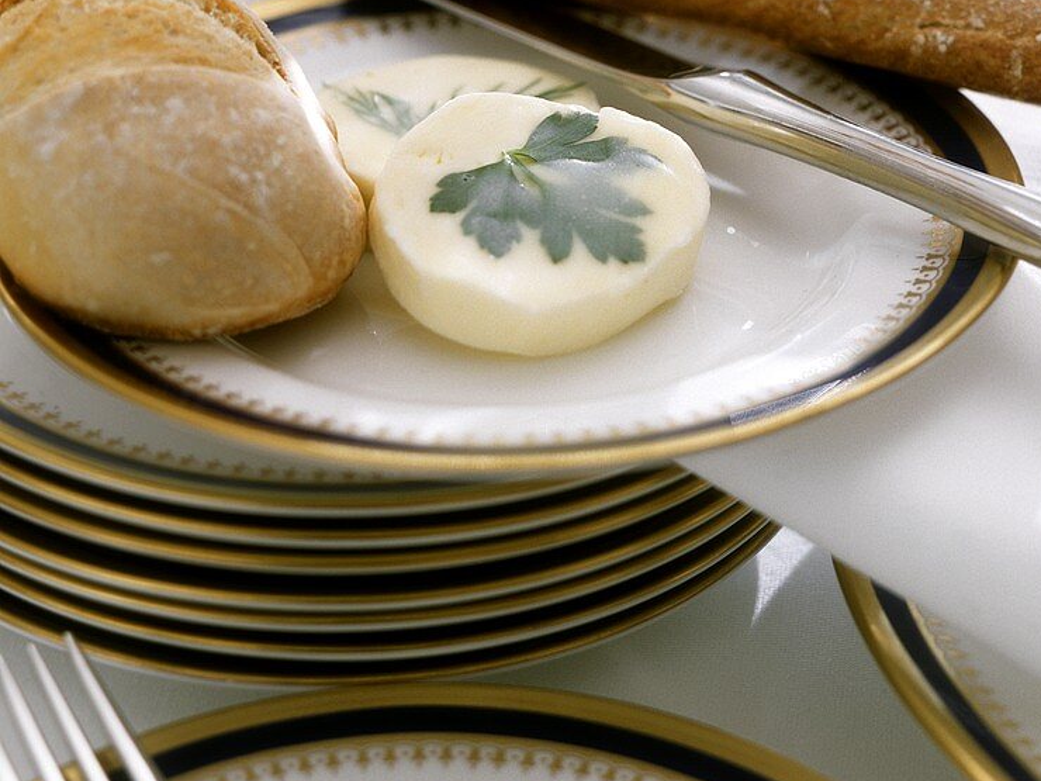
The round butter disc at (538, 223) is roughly 5 cm across.
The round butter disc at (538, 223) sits 41 cm from the camera.
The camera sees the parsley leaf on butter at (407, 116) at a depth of 45 cm.
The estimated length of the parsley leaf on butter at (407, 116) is 4 cm.
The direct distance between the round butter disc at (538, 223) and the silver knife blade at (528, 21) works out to 8 cm.
